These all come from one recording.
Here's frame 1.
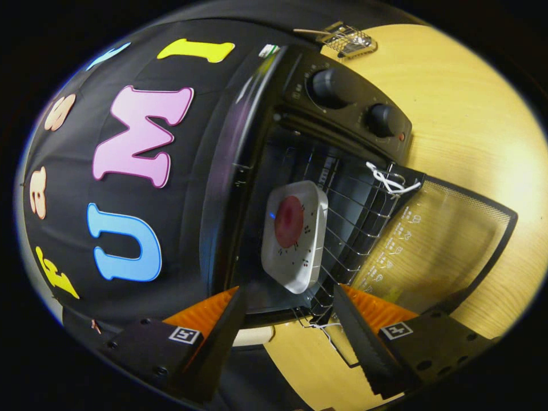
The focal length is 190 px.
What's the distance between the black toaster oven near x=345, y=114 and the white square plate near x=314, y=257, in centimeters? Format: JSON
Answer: {"answer_cm": 16.7}
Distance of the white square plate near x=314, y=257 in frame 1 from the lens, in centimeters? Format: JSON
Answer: {"answer_cm": 19.7}
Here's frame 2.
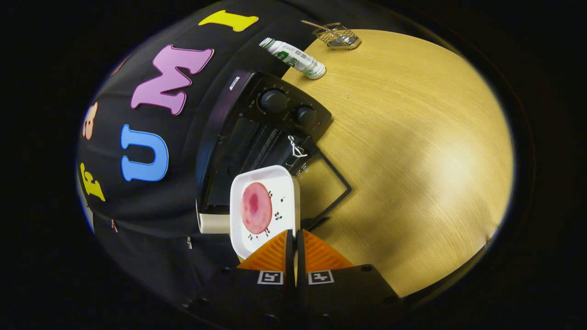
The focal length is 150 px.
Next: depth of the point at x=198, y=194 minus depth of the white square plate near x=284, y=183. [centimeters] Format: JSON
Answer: {"answer_cm": 8.2}
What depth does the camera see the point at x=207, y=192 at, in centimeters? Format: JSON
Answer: {"answer_cm": 25.5}
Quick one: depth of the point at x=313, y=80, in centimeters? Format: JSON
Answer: {"answer_cm": 35.4}
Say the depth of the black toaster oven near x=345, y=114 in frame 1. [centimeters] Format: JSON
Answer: {"answer_cm": 12.4}
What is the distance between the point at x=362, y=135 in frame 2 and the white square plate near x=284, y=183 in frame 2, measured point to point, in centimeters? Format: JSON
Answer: {"answer_cm": 17.6}
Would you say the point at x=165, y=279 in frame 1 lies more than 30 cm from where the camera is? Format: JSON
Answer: {"answer": true}
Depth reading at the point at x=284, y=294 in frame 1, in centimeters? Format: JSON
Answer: {"answer_cm": 24.7}
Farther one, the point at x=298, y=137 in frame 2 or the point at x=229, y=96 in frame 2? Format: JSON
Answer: {"answer": "point at x=298, y=137 in frame 2"}
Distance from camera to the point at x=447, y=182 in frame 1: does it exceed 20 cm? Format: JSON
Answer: {"answer": false}
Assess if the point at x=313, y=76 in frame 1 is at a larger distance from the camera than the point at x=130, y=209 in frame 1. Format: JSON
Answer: {"answer": false}
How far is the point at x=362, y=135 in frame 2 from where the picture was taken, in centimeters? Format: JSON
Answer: {"answer_cm": 24.9}
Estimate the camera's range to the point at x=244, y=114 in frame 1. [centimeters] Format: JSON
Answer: {"answer_cm": 10.8}
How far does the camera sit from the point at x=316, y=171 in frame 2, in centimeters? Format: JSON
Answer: {"answer_cm": 31.2}
